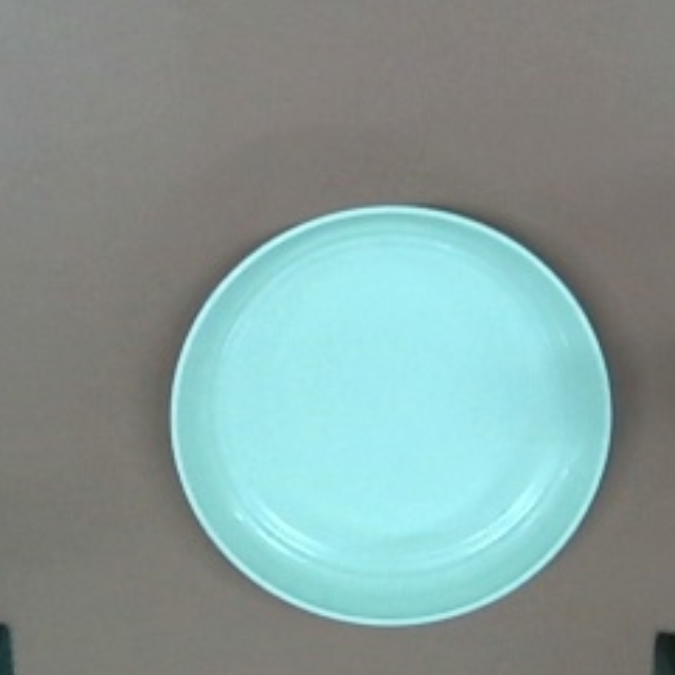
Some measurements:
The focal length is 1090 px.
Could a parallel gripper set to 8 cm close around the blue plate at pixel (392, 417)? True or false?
False.
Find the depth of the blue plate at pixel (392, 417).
512 mm.
